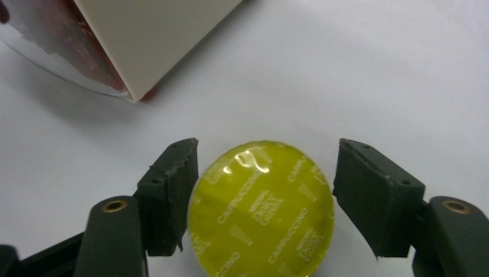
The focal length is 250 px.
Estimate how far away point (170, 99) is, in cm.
15.1
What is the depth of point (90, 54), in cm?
10.4
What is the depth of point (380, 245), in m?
0.071
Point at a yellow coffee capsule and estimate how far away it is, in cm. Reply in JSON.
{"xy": [262, 211], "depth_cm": 7.3}
